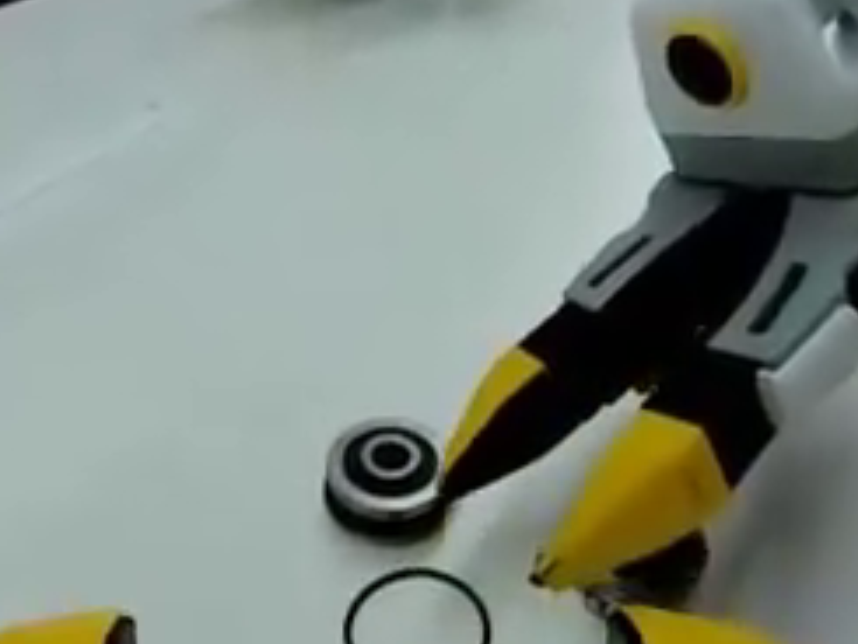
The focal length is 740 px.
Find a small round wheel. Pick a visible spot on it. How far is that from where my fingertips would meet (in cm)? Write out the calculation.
Where the fingertips would meet: at (424, 629), depth: about 11.6 cm
Small round wheel: at (383, 470), depth: about 23.5 cm
Forward = object depth - fingertip depth = 23.5 - 11.6 = 11.9 cm
Right of the fingertips: about -1.0 cm
Down from the fingertips: about 0.2 cm
Total distance = sqrt(forward^2 + right^2 + down^2) = sqrt(11.9^2 + (-1.0)^2 + 0.2^2) = 11.9 cm
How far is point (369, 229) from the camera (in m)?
0.399
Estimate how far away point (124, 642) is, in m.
0.094
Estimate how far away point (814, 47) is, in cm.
16.3
